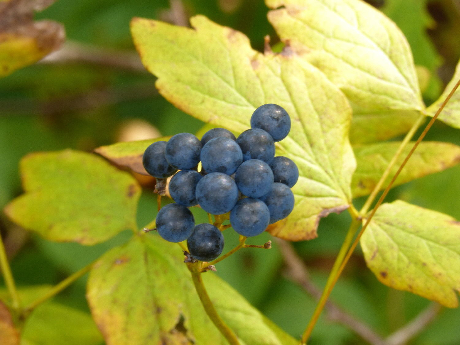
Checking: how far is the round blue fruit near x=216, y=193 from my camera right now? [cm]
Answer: In this image, the depth of the round blue fruit near x=216, y=193 is roughly 12.4 cm.
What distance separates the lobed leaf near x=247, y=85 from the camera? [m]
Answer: The lobed leaf near x=247, y=85 sits 0.162 m from the camera.
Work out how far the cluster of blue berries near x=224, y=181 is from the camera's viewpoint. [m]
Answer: The estimated depth of the cluster of blue berries near x=224, y=181 from the camera is 0.125 m.
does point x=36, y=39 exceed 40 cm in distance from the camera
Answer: No
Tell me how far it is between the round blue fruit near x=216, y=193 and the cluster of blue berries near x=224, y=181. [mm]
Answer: The 3D distance between the round blue fruit near x=216, y=193 and the cluster of blue berries near x=224, y=181 comes to 3 mm.
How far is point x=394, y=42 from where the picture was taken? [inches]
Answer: In camera coordinates, point x=394, y=42 has a depth of 6.7 in.
